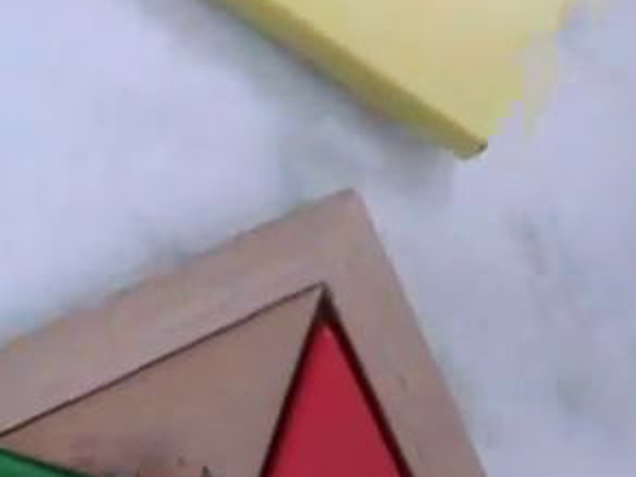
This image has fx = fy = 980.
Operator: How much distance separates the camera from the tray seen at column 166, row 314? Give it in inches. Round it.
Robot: It's 5 inches away.
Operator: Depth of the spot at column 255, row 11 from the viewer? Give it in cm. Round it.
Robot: It's about 14 centimetres away.
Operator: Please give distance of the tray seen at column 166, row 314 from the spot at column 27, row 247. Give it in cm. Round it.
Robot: Just about 2 centimetres.
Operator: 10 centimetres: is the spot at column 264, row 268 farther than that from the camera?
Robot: Yes.
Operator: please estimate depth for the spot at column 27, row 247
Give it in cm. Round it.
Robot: Around 13 centimetres.
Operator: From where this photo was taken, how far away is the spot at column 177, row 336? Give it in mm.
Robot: The spot at column 177, row 336 sits about 132 millimetres away.
